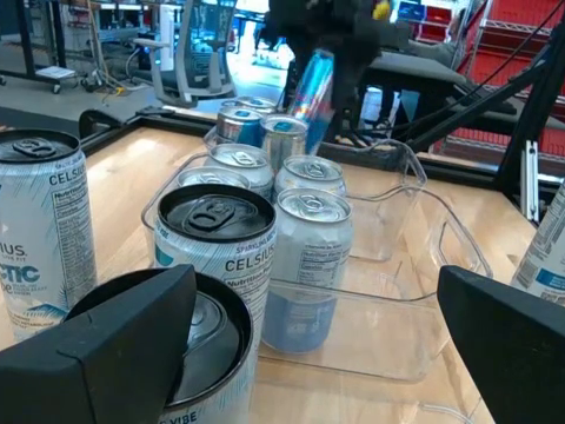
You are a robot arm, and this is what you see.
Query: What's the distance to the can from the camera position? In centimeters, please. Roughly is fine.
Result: 43
